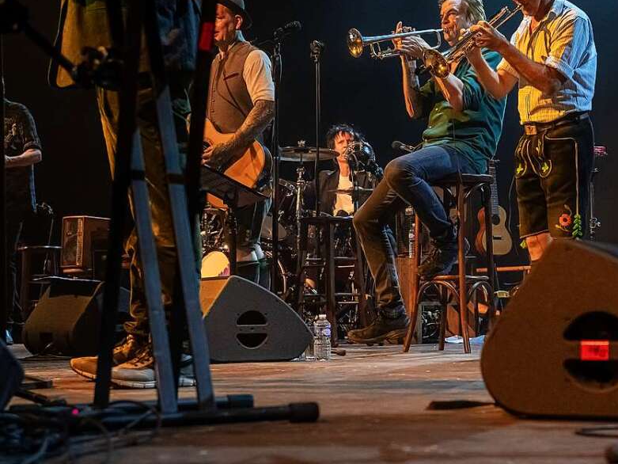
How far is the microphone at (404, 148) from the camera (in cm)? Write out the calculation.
Edge pixels: (391, 144), (414, 151)
Actual span across the line of sight: about 19.6 cm
Apparent span = sqrt((414 - 391)^2 + (151 - 144)^2) = 24 px
Focal length: about 960 px
Distance = focal length * actual span / apparent span = 960 * 19.6 / 24 = 784.0 cm
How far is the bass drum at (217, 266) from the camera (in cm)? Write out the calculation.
Edge pixels: (201, 265), (230, 265)
Actual span across the line of sight: about 18.2 cm
Apparent span = 230 - 201 = 29 px
Distance = focal length * actual span / apparent span = 960 * 18.2 / 29 = 602.5 cm
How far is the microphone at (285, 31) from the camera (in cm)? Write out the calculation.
Edge pixels: (272, 37), (301, 23)
Actual span across the line of sight: about 18.6 cm
Apparent span = sqrt((301 - 272)^2 + (37 - 23)^2) = 32 px
Distance = focal length * actual span / apparent span = 960 * 18.6 / 32 = 558.0 cm
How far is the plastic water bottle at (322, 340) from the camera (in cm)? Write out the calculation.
Edge pixels: (322, 314), (322, 360)
Actual span across the line of sight: about 22.5 cm
Apparent span = 360 - 314 = 46 px
Distance = focal length * actual span / apparent span = 960 * 22.5 / 46 = 469.6 cm
